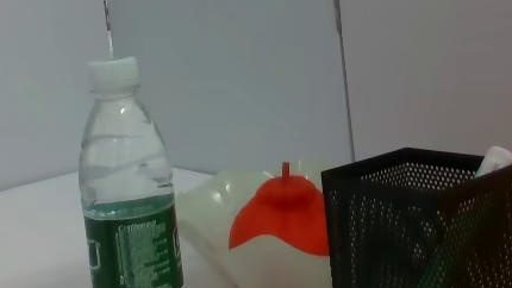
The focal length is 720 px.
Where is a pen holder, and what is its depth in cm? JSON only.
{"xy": [425, 235], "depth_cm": 33.2}
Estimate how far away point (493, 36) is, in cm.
55.3
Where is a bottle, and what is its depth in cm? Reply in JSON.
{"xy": [125, 171], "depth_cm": 43.9}
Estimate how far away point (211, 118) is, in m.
0.847
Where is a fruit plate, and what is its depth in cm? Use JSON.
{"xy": [285, 281], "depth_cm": 44.9}
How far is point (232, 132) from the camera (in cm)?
81.9
